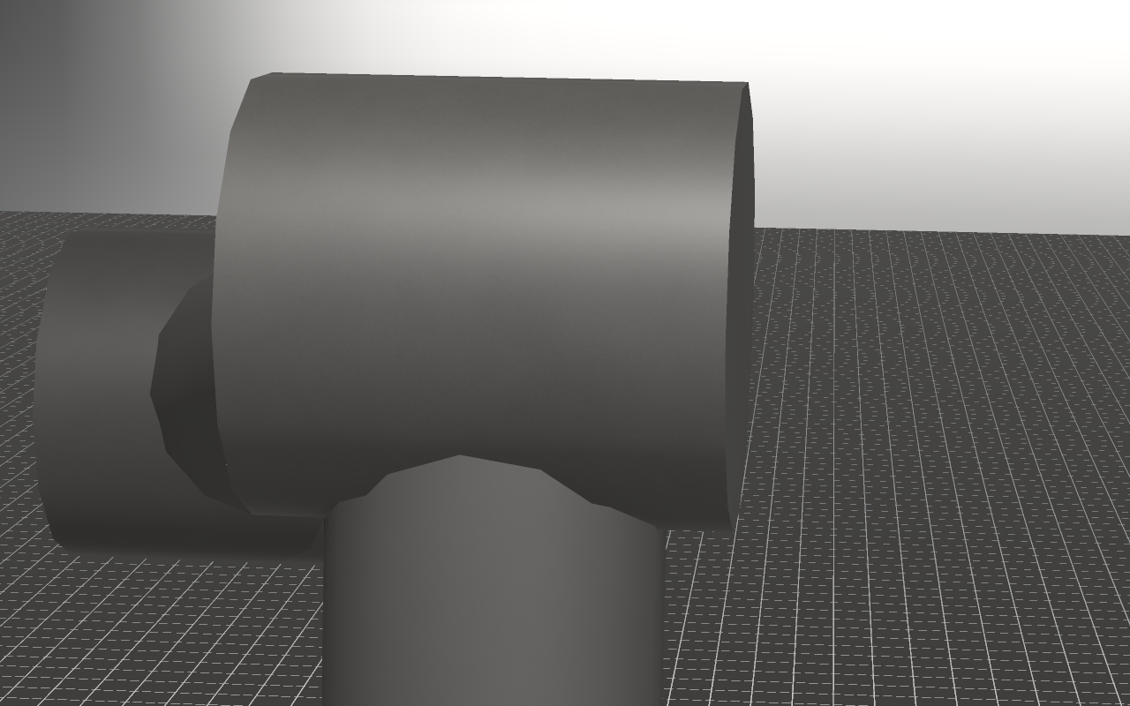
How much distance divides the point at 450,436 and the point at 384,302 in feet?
0.110

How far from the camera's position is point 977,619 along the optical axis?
7.448ft

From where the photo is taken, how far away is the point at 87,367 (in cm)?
93.4

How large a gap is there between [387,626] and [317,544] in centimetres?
25.2

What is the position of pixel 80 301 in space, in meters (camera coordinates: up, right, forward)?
(0.016, -0.147, 0.942)

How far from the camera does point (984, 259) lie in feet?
14.706

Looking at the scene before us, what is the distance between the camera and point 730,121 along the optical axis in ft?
2.260

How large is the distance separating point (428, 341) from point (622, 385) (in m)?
0.043

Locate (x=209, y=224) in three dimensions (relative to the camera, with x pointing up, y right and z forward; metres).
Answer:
(0.199, -0.549, 4.801)

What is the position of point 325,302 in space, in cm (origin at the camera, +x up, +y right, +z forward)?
(1.1, -5.2, 67.9)

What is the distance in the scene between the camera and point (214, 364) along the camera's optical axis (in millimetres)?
685

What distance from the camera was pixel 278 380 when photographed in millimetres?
685

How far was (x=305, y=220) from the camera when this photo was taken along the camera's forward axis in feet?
2.234

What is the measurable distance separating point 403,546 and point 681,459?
6.7 cm

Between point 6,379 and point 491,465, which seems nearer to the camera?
point 491,465

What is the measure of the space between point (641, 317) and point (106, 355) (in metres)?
0.305

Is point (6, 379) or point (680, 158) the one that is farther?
point (6, 379)

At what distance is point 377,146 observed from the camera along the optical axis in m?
0.689

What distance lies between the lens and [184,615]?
7.381ft

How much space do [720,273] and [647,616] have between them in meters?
0.092
